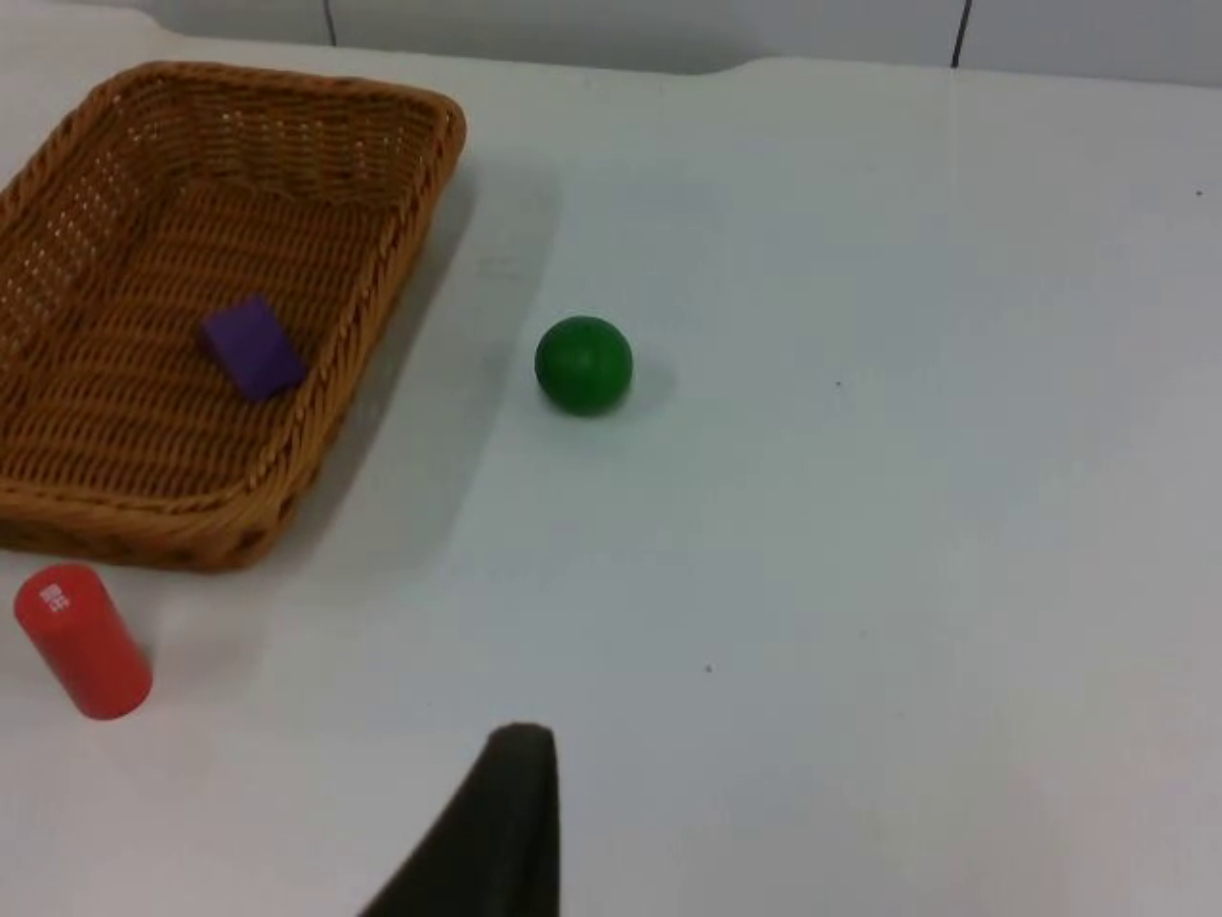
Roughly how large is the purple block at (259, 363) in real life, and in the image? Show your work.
Physical span ≈ 4.1 cm
Opposite edges: (228, 310), (276, 392)
Span in pixels = √((276 - 228)² + (392 - 310)²) = 95 px
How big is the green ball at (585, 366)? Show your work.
Physical span ≈ 4.4 cm
Opposite edges: (549, 330), (620, 400)
Span in pixels = √((620 - 549)² + (400 - 330)²) = 100 px
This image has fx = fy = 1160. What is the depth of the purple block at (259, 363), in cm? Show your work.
Distance from the camera = focal length × physical span / span in pixels = 1160 × 4.1 / 95 = 50.1 cm
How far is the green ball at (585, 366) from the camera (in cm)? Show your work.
Distance from the camera = focal length × physical span / span in pixels = 1160 × 4.4 / 100 = 51.0 cm
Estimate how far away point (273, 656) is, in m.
0.45
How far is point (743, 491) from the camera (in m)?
0.50
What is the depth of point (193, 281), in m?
0.59
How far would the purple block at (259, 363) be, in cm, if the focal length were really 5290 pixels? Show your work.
Distance from the camera = focal length × physical span / span in pixels = 5290 × 4.1 / 95 = 228.3 cm
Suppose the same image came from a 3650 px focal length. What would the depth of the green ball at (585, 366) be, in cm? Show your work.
Distance from the camera = focal length × physical span / span in pixels = 3650 × 4.4 / 100 = 160.6 cm
